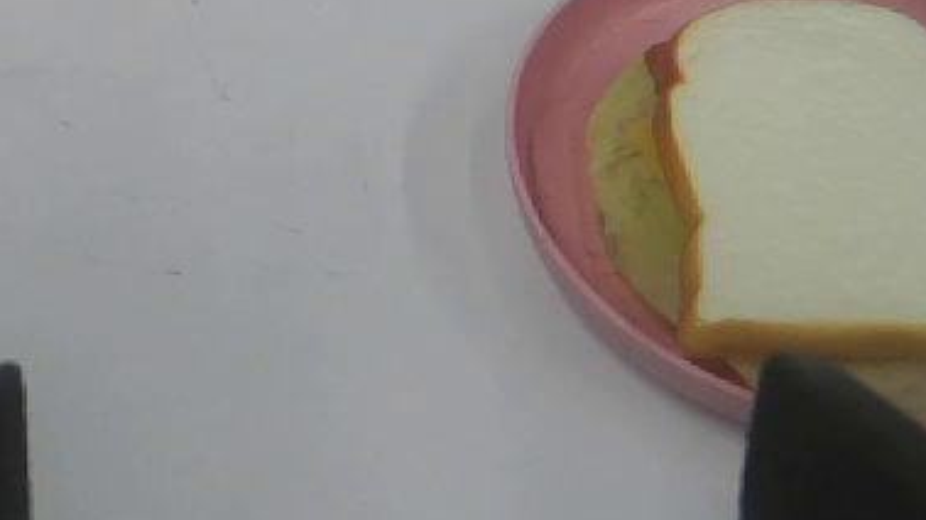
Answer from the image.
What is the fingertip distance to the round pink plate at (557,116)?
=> 13.0 inches
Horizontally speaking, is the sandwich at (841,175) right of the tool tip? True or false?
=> true
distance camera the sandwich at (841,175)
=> 14.8 inches
